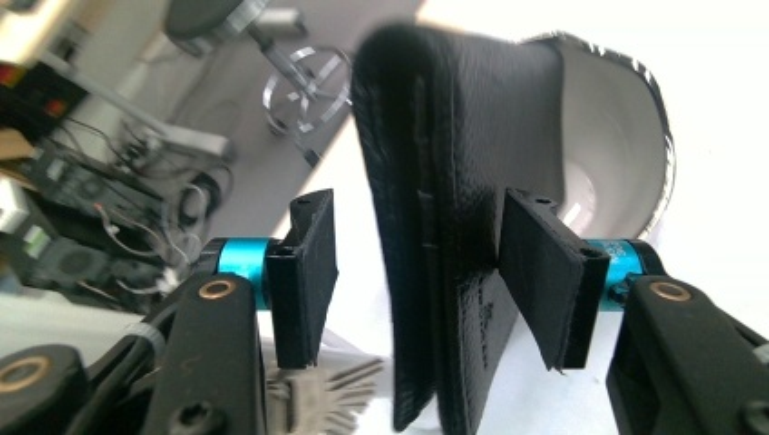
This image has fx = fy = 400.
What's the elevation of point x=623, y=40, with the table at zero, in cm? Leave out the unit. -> 0.0
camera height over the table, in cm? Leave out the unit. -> 27.3
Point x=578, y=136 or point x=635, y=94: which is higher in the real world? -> point x=635, y=94
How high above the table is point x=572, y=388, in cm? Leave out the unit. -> 0.0
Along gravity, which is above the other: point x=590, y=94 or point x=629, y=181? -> point x=590, y=94
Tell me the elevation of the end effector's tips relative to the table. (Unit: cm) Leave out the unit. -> 17.1
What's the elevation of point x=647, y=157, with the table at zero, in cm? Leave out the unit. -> 5.6
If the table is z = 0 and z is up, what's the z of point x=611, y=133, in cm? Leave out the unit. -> 4.8
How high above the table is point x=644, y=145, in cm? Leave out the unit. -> 5.8
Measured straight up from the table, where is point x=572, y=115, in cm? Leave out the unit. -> 5.0
